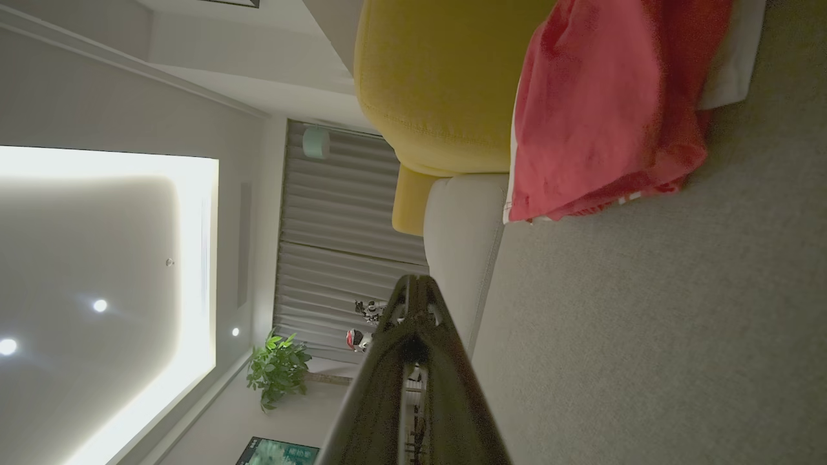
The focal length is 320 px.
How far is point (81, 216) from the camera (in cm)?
180.7
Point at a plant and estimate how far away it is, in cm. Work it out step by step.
Location: (278, 371)
Edge pixels: (248, 366), (304, 376)
Size in the image = √((304 − 248)² + (376 − 366)²) = 57 px
Physical size ≈ 60.6 cm
Depth = focal length × physical size ÷ size in the image = 320 × 60.6 ÷ 57 = 340.2 cm
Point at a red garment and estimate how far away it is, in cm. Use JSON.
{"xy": [600, 103], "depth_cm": 16.6}
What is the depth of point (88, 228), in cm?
188.8
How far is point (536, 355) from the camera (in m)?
0.288
